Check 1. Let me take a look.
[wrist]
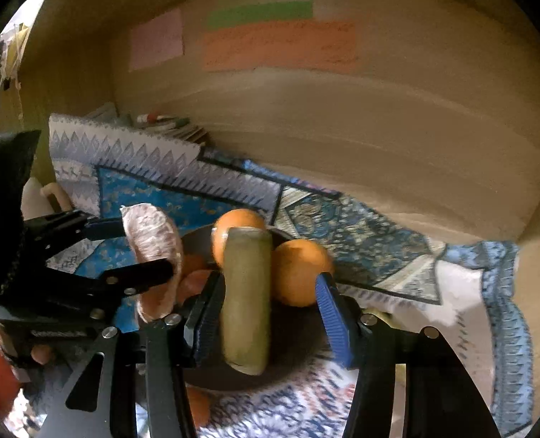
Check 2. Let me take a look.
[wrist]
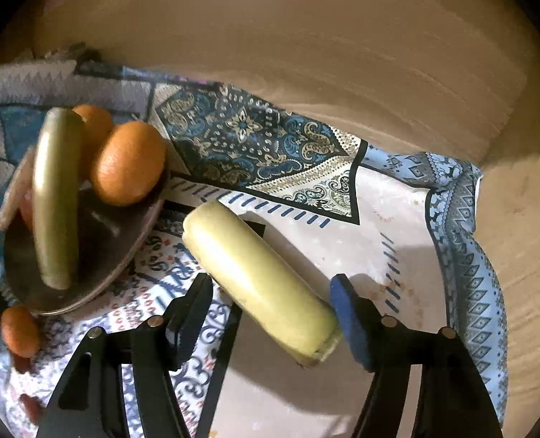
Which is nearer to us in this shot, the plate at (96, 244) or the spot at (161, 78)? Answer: plate at (96, 244)
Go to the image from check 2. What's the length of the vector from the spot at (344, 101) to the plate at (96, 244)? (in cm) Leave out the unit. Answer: 24.8
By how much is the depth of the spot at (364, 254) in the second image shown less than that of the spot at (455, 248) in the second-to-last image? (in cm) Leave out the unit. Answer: 5.2
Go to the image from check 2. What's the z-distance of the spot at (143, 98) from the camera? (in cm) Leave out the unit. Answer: 19.7
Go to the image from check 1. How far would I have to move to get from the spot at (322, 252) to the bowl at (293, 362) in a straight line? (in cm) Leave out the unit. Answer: 9.6
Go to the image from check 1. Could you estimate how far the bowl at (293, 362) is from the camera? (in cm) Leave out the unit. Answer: 14.8
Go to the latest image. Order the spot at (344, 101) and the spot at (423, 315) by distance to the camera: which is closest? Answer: spot at (423, 315)
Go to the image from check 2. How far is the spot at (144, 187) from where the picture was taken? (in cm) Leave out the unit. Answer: 12.2
